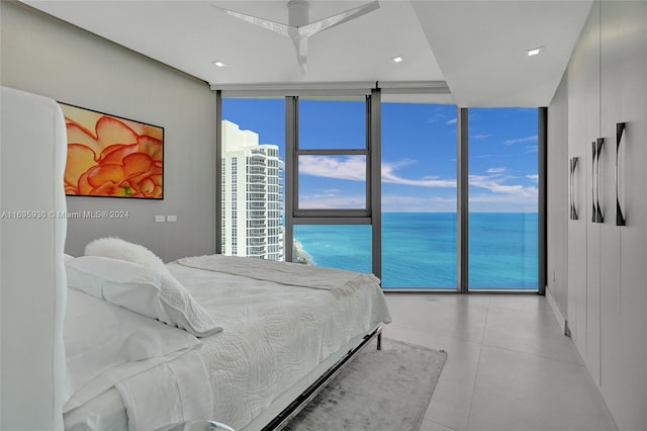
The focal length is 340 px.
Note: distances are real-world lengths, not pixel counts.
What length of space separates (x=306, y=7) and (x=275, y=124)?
6.94 ft

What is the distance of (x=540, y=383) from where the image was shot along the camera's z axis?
6.87 ft

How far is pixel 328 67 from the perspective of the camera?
12.5ft

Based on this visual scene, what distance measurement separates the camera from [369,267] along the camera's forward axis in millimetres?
4520

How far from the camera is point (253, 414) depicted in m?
1.30

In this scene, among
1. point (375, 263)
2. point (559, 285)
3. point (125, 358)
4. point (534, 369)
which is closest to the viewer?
point (125, 358)

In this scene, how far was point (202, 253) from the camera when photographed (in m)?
4.35

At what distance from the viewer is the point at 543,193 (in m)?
4.30

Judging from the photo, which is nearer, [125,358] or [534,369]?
[125,358]

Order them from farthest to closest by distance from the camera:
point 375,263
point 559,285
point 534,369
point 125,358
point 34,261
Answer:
point 375,263 > point 559,285 > point 534,369 > point 125,358 > point 34,261

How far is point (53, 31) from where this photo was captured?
291cm

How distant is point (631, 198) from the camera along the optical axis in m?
1.47

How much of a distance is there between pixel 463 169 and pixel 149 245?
3.93 metres

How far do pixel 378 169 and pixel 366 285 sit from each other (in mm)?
2377

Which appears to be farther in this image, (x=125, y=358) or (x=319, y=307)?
(x=319, y=307)

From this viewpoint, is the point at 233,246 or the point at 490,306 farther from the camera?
the point at 233,246

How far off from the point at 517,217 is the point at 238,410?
442 centimetres

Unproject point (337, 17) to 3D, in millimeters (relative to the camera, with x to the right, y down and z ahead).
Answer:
(95, -1376, 2357)

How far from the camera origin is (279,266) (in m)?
2.74

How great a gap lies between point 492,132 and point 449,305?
2407 mm

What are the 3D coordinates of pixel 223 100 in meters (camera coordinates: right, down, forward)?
(-1.34, -1.55, 4.57)

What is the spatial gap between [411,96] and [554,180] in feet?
6.51

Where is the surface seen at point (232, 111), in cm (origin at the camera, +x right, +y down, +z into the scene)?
(-125, -142, 464)
